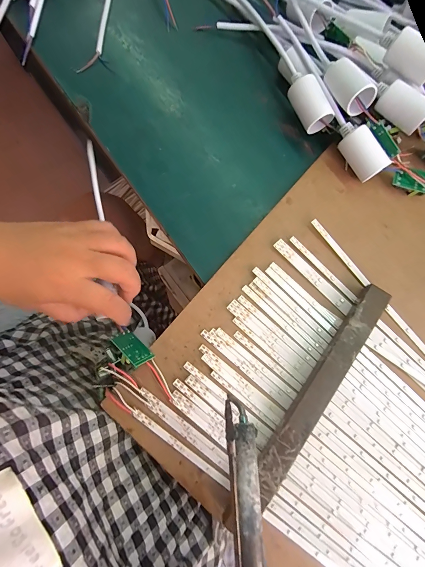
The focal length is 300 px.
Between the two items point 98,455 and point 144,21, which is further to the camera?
point 144,21

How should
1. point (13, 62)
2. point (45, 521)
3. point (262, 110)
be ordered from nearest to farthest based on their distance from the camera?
point (45, 521) → point (262, 110) → point (13, 62)

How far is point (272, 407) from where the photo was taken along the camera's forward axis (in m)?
0.246

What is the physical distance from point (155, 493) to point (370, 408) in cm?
19.3

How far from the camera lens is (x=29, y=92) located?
1324 millimetres

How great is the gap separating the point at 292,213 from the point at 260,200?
3.3 centimetres

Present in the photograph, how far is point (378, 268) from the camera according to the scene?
26.8 cm

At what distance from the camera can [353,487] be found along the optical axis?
0.768 feet

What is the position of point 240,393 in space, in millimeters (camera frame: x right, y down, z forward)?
(23, 90, 246)

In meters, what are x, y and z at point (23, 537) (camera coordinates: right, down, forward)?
(-0.093, 0.125, 0.146)

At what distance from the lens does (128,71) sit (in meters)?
0.316

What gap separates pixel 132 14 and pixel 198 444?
0.439 meters

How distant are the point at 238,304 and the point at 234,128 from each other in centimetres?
17.8

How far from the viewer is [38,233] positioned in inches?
9.55

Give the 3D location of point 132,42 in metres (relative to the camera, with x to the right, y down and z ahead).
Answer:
(-0.086, -0.259, 0.320)

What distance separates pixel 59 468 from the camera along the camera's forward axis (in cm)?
19.1

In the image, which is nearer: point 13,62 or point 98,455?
point 98,455

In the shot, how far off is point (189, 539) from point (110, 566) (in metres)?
0.107

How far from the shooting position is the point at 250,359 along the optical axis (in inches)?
9.95

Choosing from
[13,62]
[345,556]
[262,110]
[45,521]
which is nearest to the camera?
[45,521]

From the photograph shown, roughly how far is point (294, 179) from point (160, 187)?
12.9cm

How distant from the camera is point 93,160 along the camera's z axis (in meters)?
0.313
